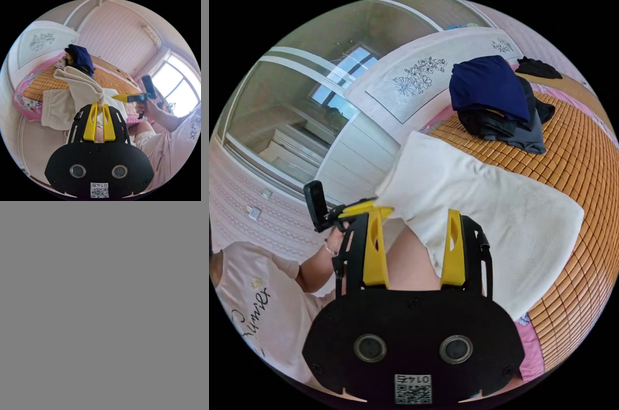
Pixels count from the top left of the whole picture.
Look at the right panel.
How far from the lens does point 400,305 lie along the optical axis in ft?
0.139

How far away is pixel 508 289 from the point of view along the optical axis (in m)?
0.121

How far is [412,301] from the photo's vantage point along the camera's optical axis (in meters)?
0.045

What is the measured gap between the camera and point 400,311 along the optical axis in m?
0.040

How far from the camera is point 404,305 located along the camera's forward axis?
0.042 meters

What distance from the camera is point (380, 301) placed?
0.043 metres

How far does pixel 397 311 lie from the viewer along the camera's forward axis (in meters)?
0.040

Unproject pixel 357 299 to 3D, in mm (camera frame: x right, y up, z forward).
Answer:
(-27, -42, 43)

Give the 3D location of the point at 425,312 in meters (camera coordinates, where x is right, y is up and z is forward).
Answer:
(0.005, -0.044, 0.040)

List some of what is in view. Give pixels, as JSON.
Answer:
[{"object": "pants", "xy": [486, 201]}, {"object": "mat", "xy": [580, 162]}, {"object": "pale headboard", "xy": [431, 77]}]

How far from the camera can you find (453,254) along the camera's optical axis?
0.238ft
